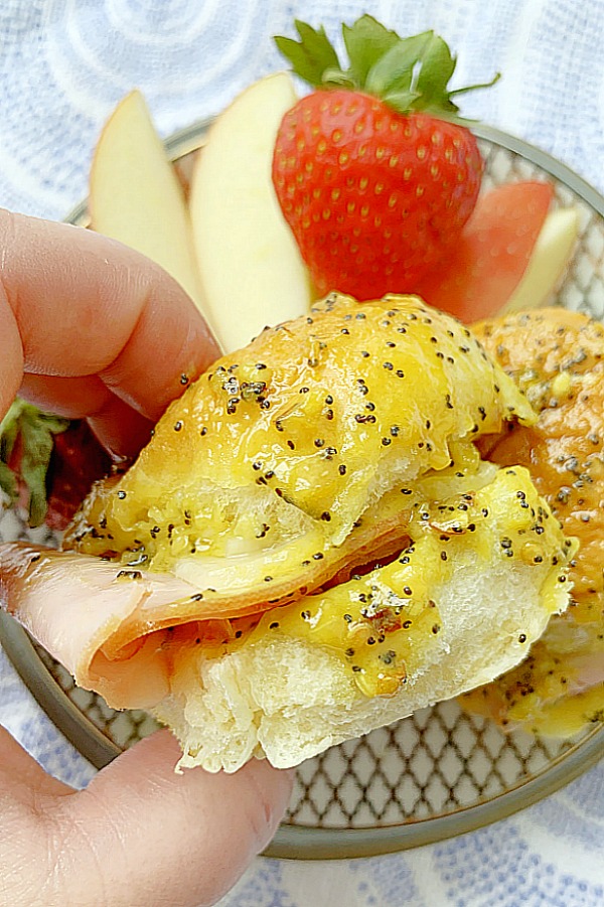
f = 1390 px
[request] The strawberry at pixel (373, 158) — how wide is it in reality, in cm?
[reply] 3.6 cm
[request] What's the real length of the golden glazed bun top at pixel (299, 435), longest dimension, in cm?
[reply] 6.1 cm
[request] The green strawberry leaf at pixel (382, 65) — real length, in cm?
[reply] 3.8 cm
[request] i need the depth for the strawberry at pixel (373, 158)
In cm, please.
[reply] 23.6 cm
[request] Please give distance of the green strawberry leaf at pixel (382, 65) from the golden glazed bun top at pixel (299, 435). In cm, please.
[reply] 8.8 cm
